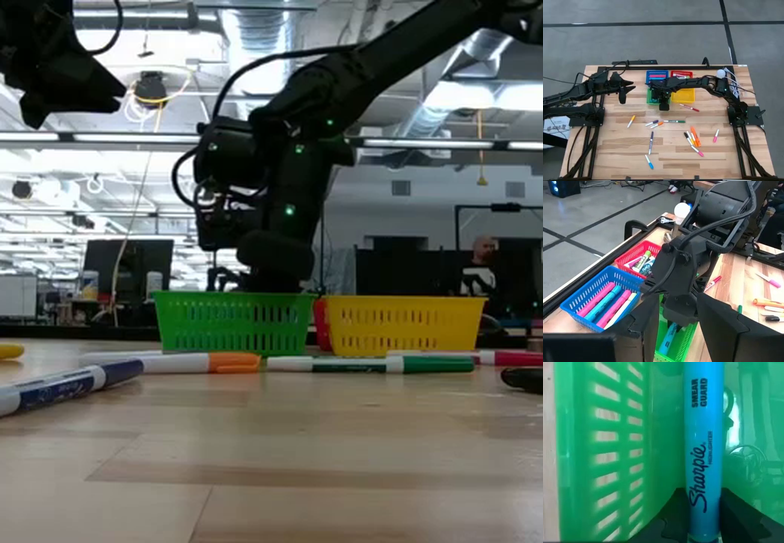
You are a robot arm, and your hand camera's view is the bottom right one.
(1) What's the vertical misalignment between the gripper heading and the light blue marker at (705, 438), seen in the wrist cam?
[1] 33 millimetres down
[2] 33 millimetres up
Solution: [2]
